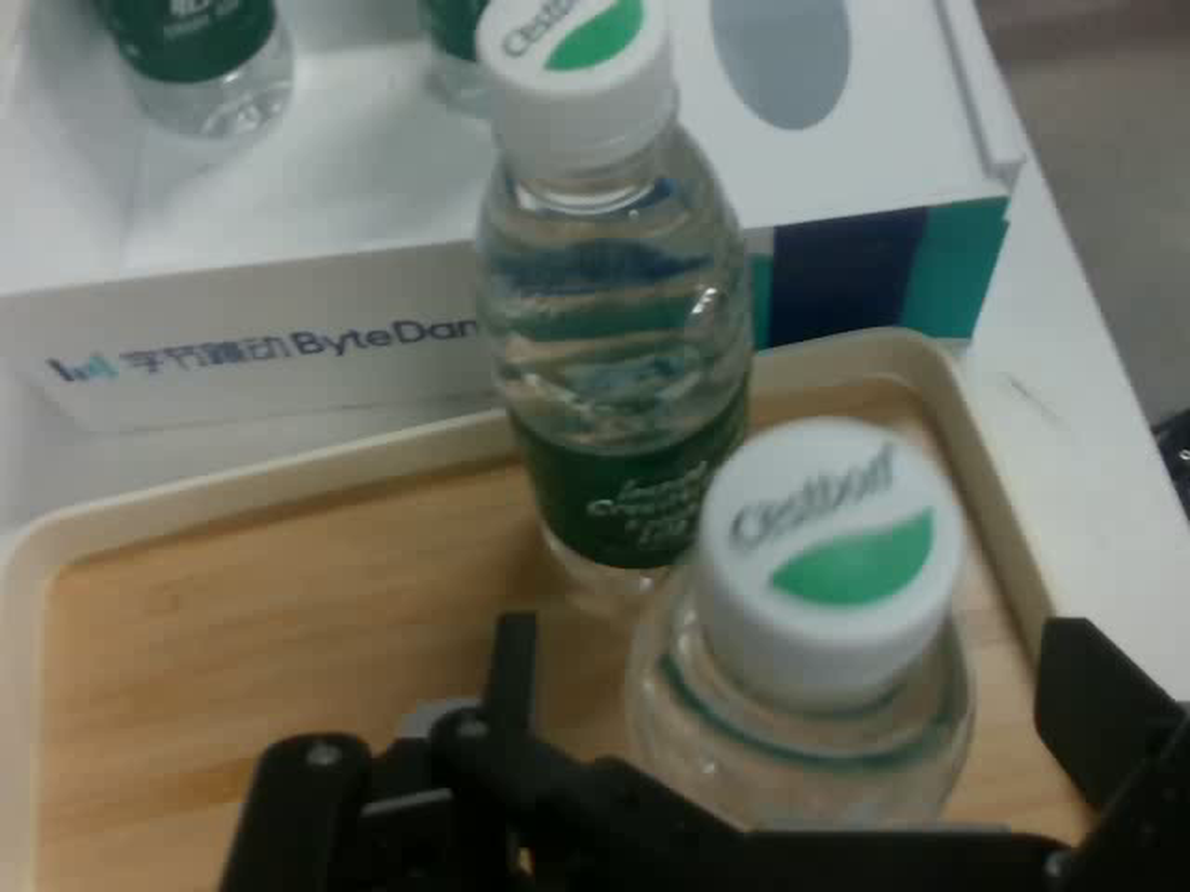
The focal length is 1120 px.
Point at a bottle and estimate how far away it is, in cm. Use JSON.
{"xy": [614, 261], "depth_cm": 21.6}
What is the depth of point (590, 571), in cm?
31.8
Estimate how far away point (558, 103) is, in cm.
18.5
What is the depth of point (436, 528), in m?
0.357
